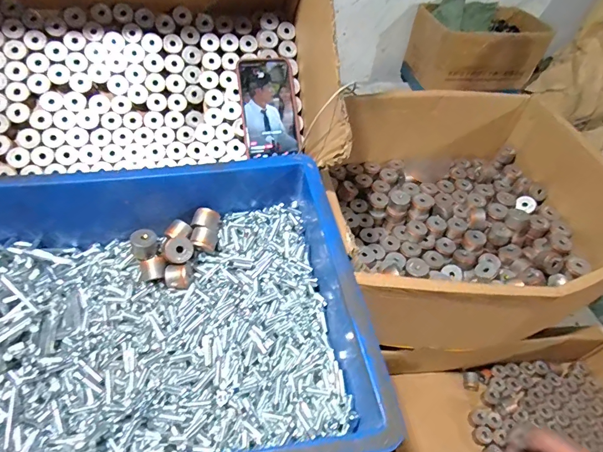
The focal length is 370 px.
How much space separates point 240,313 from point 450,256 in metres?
0.421

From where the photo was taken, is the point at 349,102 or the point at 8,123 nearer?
the point at 8,123

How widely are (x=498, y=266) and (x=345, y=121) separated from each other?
16.09 inches

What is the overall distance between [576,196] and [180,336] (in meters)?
0.664

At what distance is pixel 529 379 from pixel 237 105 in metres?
0.646

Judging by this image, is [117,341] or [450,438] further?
[450,438]

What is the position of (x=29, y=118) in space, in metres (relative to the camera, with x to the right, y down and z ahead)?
(-0.372, -0.147, 0.511)

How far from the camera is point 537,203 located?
689mm

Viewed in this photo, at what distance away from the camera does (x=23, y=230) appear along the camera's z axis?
1.355 ft

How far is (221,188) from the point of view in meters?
0.420

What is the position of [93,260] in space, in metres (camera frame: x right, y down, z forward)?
(-0.233, 0.039, 0.419)

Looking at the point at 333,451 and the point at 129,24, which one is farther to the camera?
the point at 129,24

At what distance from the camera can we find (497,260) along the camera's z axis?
25.41 inches

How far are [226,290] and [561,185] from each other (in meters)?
0.623

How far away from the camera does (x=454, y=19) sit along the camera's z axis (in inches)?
43.89

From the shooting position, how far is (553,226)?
2.134 ft

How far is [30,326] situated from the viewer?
1.133 ft

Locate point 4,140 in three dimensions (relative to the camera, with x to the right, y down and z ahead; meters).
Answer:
(-0.401, -0.116, 0.503)

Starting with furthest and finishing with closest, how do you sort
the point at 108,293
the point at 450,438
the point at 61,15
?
the point at 450,438 > the point at 61,15 > the point at 108,293

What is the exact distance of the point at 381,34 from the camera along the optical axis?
1233 millimetres

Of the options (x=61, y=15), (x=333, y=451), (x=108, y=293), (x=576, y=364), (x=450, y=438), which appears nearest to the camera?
(x=333, y=451)

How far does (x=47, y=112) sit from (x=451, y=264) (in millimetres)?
659

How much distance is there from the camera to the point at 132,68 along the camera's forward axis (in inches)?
21.59
